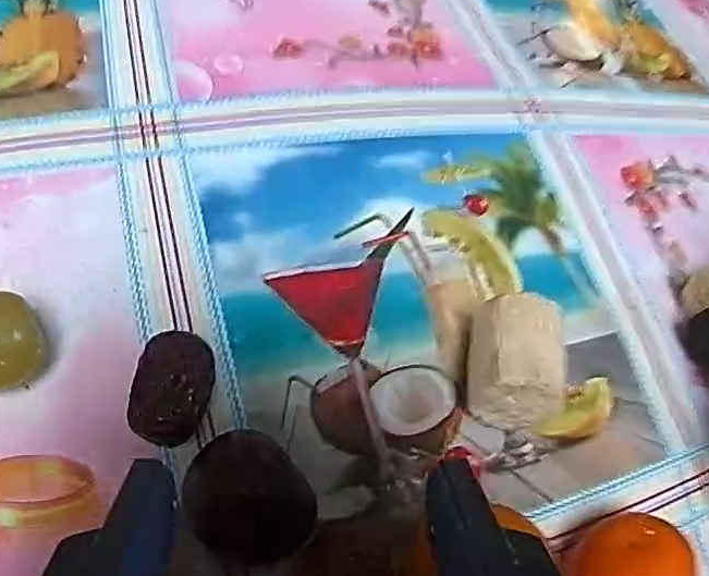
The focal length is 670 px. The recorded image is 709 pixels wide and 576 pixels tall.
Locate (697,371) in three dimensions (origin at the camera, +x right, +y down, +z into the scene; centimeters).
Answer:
(12.0, 2.8, 21.1)

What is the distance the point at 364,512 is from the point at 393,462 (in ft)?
0.051

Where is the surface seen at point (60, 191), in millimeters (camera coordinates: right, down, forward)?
(-86, -29, 182)

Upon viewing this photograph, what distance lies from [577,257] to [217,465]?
0.143 meters

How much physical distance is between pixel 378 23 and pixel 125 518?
0.724 feet

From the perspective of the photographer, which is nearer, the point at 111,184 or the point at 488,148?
the point at 111,184

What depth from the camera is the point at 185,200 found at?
7.52 inches

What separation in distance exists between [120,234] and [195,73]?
7.1cm

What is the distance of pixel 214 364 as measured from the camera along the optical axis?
0.525 ft

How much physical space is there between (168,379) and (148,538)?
0.057 metres

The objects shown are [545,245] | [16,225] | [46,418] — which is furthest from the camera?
[545,245]

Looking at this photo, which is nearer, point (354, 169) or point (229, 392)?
point (229, 392)

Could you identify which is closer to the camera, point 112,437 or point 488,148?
point 112,437

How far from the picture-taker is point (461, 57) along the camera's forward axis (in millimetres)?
259

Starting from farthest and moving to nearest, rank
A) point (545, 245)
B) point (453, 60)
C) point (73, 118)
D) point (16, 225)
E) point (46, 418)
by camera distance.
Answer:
point (453, 60) > point (545, 245) > point (73, 118) > point (16, 225) > point (46, 418)

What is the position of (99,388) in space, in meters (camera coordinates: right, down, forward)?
(-0.063, 0.025, 0.157)

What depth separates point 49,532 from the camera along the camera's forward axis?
0.136 m

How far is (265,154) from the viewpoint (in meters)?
0.207

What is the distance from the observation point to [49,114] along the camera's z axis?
19.4cm

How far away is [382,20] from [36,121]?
0.467 ft

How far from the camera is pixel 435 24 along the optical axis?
0.267 m

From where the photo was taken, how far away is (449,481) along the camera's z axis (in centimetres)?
10.9

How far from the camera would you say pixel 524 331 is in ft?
0.553
